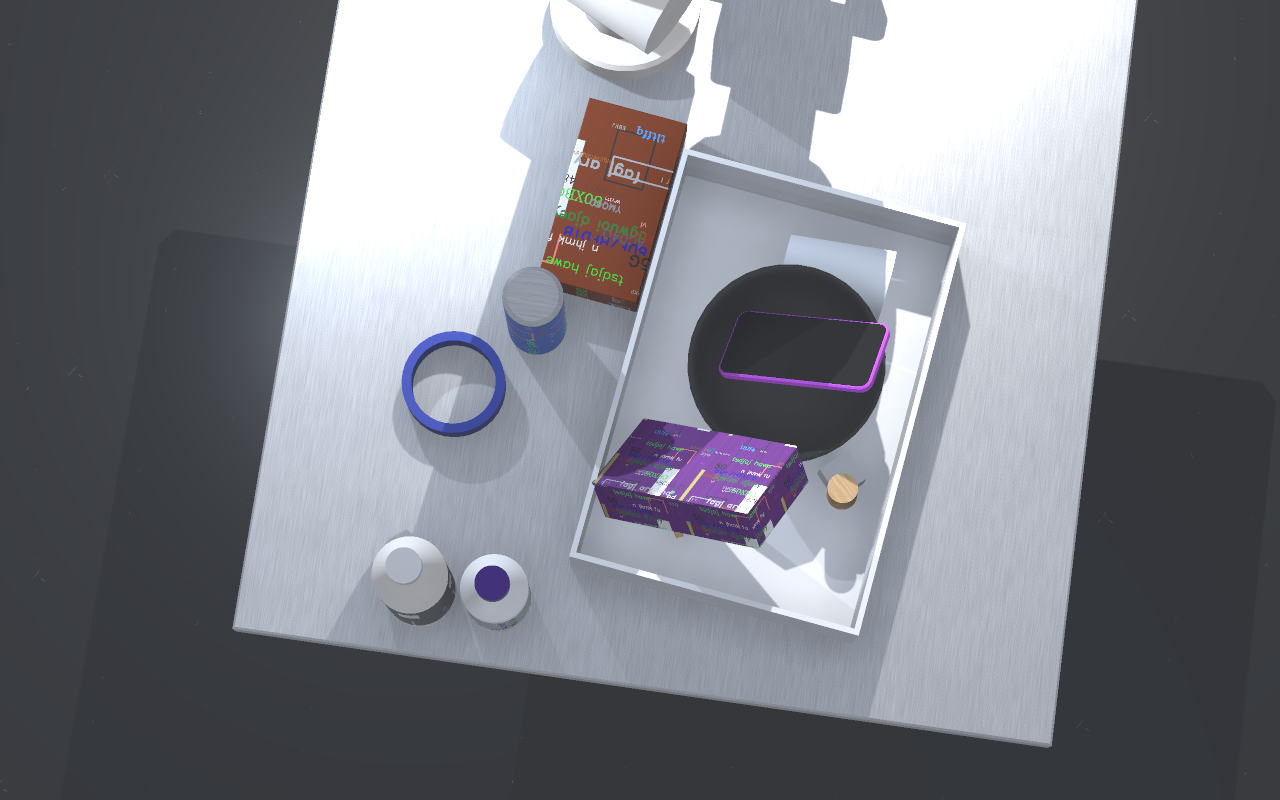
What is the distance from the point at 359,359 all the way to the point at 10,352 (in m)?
0.958

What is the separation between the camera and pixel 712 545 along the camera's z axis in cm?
248.5

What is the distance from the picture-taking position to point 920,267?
2531 mm

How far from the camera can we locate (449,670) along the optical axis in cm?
326.8

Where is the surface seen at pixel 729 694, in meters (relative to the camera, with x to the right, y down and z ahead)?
(0.080, 0.262, 2.464)

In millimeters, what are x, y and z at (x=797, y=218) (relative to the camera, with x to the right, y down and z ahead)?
(144, -166, 2538)

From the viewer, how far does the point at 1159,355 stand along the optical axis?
333.9 cm

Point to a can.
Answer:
(534, 310)

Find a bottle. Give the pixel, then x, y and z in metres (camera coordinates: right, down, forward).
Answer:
[414, 581], at (-0.186, 0.150, 2.290)

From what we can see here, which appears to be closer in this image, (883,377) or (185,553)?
(883,377)

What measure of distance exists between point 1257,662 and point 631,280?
3.788 feet

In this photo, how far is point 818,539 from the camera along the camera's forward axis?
2486mm

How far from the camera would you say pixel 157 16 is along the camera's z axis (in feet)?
11.176

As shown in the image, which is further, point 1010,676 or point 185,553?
point 185,553

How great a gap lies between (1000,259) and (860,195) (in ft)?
0.521

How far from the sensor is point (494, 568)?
7.718 feet

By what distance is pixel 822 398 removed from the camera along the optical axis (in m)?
2.500

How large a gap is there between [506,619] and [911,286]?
19.16 inches

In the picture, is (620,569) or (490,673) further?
(490,673)
